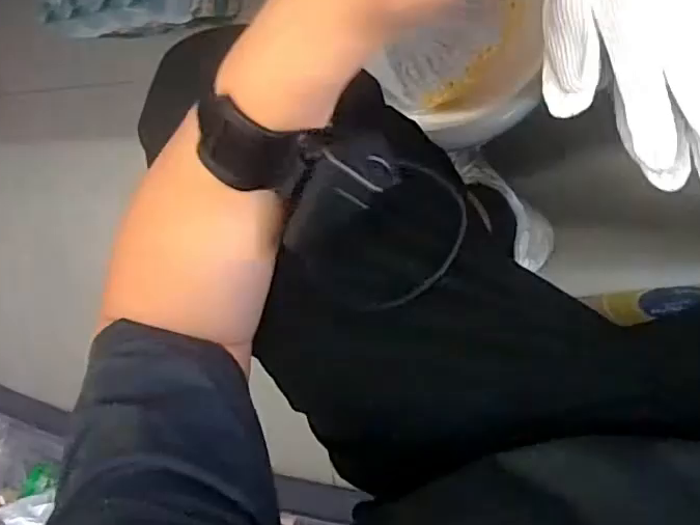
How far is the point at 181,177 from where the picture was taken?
0.306 metres

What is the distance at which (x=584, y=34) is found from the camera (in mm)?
279

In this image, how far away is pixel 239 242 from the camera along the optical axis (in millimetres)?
316

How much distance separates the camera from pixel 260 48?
0.832 ft

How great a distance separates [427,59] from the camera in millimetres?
652

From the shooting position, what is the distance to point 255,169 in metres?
0.285
